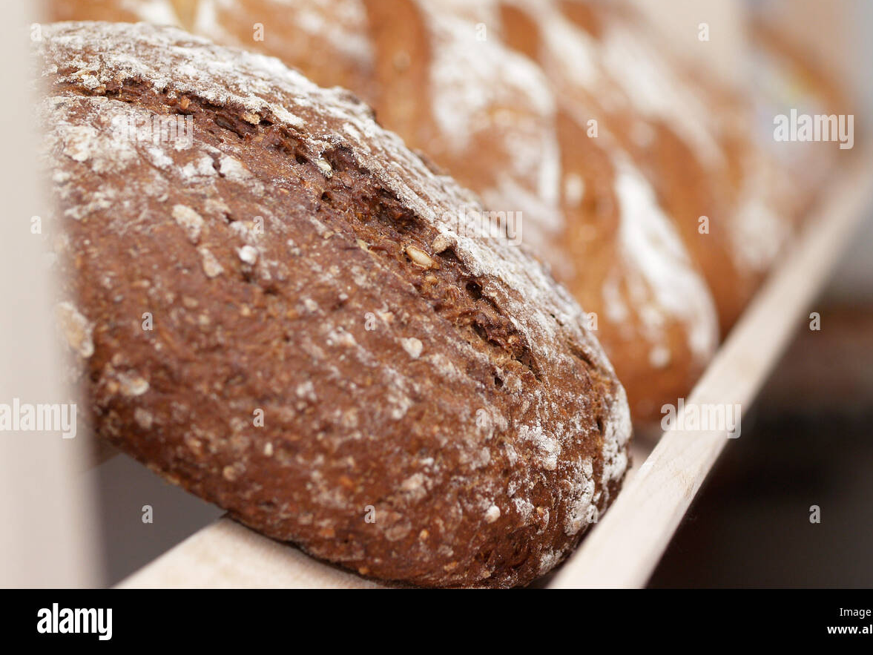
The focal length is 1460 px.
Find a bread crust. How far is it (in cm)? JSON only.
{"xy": [317, 317], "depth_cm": 43.2}
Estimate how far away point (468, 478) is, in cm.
44.5
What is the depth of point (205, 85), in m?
0.48
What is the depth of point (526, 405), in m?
0.47
